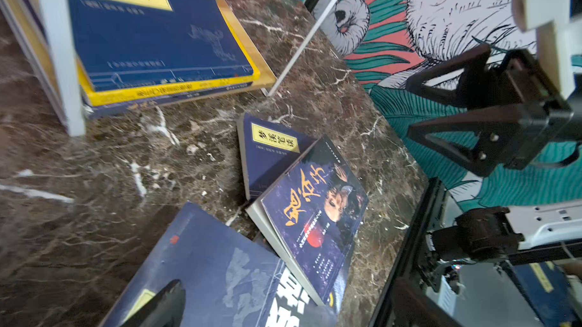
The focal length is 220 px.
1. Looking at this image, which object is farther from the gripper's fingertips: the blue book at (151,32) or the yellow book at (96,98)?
The blue book
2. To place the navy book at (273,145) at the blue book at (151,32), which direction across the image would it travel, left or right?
Left
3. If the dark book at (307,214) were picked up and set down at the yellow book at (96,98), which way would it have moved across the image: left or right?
Left
